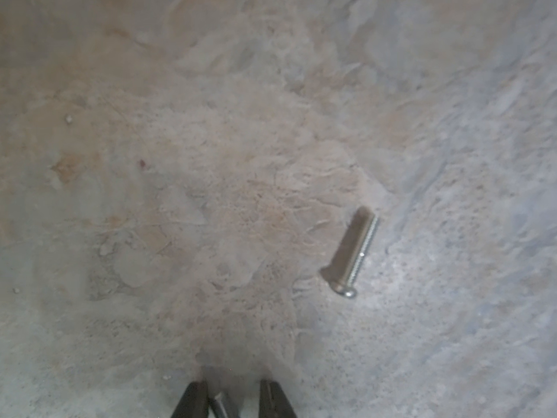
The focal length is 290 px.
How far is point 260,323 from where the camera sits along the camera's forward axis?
8.3cm

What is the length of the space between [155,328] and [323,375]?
0.052 meters

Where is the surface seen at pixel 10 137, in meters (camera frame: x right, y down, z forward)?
(-0.070, -0.017, 0.067)

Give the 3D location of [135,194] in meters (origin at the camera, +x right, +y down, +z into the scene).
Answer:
(-0.039, -0.004, 0.073)

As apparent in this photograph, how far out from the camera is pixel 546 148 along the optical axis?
0.082 metres

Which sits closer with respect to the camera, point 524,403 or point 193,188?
point 193,188

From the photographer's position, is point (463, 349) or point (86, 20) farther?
point (463, 349)

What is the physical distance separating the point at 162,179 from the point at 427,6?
0.237 ft

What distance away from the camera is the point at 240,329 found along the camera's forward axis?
82 millimetres

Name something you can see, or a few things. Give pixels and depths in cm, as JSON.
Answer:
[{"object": "screw", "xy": [224, 414], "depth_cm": 8.5}, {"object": "desktop", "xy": [101, 134], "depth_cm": 7.0}]

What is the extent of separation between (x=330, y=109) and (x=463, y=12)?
0.111 feet

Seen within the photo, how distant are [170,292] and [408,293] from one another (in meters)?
0.067

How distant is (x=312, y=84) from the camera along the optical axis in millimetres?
74

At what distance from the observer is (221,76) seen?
71 millimetres

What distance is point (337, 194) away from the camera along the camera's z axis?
79mm

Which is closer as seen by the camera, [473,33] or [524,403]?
[473,33]

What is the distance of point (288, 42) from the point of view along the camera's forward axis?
0.234 ft

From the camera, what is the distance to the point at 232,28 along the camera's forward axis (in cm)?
6.9
